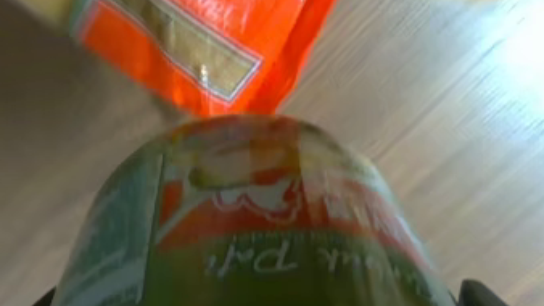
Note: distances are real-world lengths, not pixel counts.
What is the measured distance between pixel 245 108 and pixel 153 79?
0.031 m

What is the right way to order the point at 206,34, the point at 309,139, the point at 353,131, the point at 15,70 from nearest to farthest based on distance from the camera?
the point at 309,139
the point at 206,34
the point at 15,70
the point at 353,131

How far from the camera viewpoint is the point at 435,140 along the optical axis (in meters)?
0.215

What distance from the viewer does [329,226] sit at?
0.069m

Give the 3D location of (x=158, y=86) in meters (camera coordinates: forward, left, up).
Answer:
(0.168, 0.037, 0.022)

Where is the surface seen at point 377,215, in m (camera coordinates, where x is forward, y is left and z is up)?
(0.079, -0.016, -0.009)

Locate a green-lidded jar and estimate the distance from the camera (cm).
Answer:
(242, 232), 6.7 cm

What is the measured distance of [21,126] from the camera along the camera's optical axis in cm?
19.0

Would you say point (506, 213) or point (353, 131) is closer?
point (353, 131)

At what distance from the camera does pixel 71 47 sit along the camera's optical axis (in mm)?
179

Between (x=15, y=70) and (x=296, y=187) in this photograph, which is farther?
(x=15, y=70)

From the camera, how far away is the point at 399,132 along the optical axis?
211 mm

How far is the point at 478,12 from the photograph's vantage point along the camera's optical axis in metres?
0.192

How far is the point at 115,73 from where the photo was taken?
0.607ft

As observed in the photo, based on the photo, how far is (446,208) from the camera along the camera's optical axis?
0.231 meters

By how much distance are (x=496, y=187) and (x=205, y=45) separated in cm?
15.0

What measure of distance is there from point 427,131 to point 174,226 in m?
0.162
